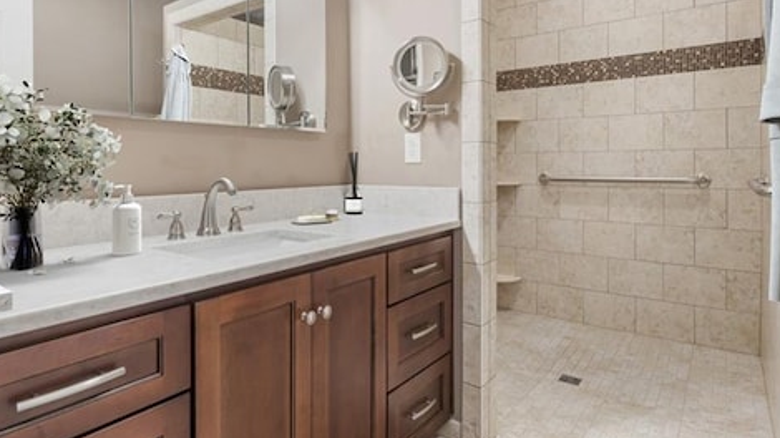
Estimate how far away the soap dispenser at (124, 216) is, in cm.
126.4
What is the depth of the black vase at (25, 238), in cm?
107.8
